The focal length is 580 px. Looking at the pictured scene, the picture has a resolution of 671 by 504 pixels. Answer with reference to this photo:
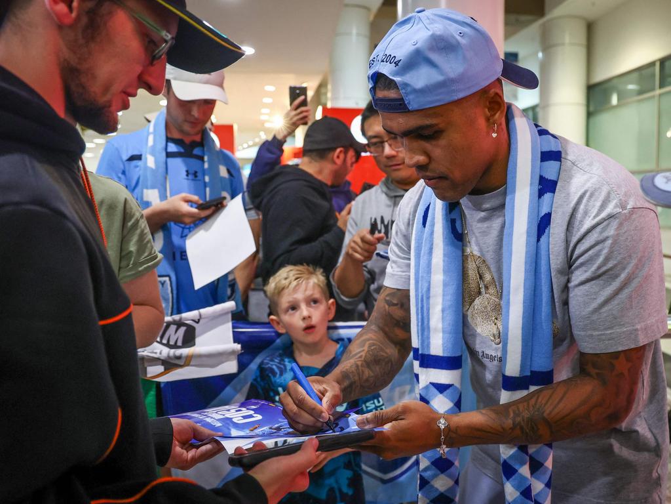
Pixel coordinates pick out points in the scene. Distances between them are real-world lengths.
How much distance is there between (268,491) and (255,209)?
243 cm

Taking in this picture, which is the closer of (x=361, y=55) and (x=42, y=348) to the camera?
(x=42, y=348)

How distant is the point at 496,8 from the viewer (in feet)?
10.4

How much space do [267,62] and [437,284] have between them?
9.84 meters

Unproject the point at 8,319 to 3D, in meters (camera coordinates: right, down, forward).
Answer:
(-0.37, 0.08, 0.67)

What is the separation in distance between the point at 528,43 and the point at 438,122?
12665 mm

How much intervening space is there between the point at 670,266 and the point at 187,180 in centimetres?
820

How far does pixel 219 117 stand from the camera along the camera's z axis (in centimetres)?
1770

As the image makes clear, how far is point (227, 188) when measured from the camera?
3102mm

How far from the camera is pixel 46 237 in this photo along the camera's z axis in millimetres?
694

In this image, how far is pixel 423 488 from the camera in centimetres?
175

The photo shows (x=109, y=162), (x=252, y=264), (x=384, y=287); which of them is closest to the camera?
(x=384, y=287)

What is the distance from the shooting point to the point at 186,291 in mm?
2846

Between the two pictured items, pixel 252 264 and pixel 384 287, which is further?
pixel 252 264

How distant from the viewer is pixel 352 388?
66.6 inches

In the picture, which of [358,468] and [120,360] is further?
[358,468]

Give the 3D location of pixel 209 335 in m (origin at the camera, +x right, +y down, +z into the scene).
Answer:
(-0.57, 0.38, 2.63)

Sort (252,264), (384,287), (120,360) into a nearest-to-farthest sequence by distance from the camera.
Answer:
1. (120,360)
2. (384,287)
3. (252,264)

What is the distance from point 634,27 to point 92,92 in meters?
11.2

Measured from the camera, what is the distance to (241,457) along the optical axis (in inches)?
42.9

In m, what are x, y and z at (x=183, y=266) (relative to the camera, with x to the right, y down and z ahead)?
(-0.74, 0.07, 2.82)

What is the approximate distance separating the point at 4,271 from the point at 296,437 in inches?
28.2

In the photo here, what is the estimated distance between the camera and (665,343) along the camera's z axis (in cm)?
584
